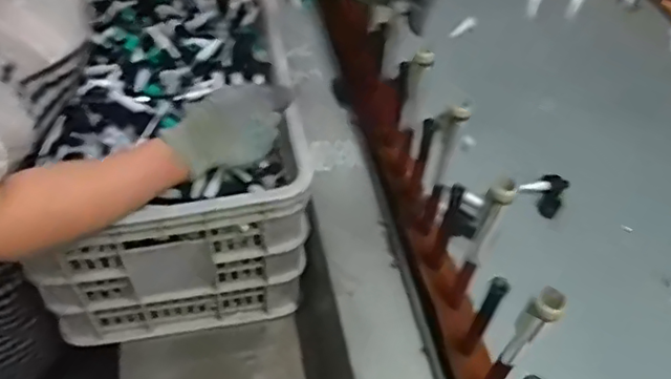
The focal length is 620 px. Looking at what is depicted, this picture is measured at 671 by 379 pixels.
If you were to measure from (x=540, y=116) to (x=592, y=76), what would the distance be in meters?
0.139

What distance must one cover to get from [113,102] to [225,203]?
8.61 inches

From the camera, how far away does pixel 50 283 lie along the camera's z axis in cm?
73.6

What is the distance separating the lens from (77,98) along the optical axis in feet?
2.579

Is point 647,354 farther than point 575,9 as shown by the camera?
No

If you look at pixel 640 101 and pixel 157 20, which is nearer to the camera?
pixel 157 20

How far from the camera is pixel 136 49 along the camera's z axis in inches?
34.37

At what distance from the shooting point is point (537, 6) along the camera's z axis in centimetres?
117.4

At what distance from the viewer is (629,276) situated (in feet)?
2.953

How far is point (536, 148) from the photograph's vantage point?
1009mm

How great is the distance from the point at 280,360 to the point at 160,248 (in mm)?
255

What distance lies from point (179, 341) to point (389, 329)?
1.112ft

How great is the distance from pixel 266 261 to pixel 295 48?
0.422m

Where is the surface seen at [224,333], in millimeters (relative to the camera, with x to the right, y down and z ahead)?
(-161, 209, 901)

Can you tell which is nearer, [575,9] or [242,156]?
[242,156]

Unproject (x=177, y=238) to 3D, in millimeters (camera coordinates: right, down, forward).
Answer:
(-185, 58, 727)

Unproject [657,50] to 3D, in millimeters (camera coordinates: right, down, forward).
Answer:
(594, -255, 1143)

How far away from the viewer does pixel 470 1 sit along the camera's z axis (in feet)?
3.749

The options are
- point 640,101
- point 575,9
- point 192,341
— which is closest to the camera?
point 192,341

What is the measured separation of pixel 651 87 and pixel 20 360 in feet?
3.824

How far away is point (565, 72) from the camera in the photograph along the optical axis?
109.4cm

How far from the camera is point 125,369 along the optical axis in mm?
877

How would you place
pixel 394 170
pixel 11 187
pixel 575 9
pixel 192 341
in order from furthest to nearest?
1. pixel 575 9
2. pixel 192 341
3. pixel 394 170
4. pixel 11 187
